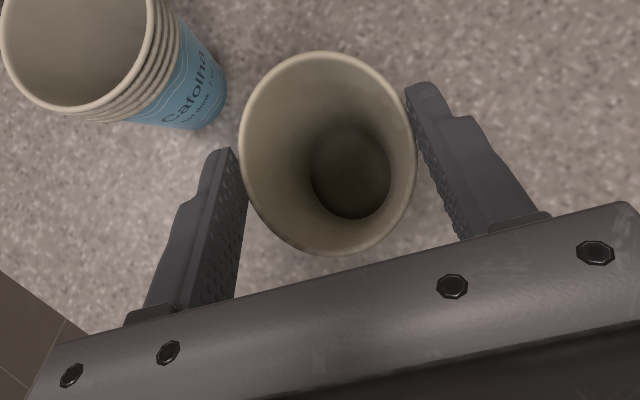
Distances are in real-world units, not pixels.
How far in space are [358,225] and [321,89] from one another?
0.232ft

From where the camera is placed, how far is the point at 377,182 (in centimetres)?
23.2

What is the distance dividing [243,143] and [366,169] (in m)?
0.10

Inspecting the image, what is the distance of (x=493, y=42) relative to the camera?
24.2 centimetres

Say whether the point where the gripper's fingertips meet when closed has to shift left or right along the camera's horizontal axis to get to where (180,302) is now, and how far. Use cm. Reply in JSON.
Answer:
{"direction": "left", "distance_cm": 3.5}

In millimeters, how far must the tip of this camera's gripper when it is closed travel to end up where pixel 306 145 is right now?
73

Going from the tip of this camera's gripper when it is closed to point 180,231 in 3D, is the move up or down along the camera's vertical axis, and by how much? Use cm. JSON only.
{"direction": "down", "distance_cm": 3.3}

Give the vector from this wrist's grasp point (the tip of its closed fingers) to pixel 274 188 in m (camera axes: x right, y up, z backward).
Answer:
(-0.021, -0.018, -0.024)

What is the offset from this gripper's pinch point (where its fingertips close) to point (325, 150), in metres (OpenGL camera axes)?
(0.003, 0.006, -0.085)

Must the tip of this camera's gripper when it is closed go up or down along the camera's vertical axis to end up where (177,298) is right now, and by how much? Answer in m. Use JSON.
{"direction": "down", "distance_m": 0.048}

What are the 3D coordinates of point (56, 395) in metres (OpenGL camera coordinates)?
(-0.048, -0.036, -0.072)

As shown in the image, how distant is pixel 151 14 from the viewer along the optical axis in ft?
0.55

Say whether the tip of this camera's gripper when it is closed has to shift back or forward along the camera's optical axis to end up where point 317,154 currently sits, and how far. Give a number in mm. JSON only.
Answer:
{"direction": "forward", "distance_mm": 85}

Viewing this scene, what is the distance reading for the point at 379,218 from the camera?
183 millimetres

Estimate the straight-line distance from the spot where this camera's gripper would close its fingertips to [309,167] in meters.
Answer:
0.09

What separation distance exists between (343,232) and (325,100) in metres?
0.06

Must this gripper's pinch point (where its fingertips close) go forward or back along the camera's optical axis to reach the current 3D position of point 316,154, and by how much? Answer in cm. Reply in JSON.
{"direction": "forward", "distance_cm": 8.5}

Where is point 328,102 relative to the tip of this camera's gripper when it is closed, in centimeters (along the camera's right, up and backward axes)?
(0.4, 2.5, -4.2)

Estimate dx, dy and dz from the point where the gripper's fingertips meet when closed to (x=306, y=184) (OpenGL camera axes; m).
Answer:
(-0.008, -0.015, -0.076)

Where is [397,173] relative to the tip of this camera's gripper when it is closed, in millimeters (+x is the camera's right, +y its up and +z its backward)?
(37, -11, -39)
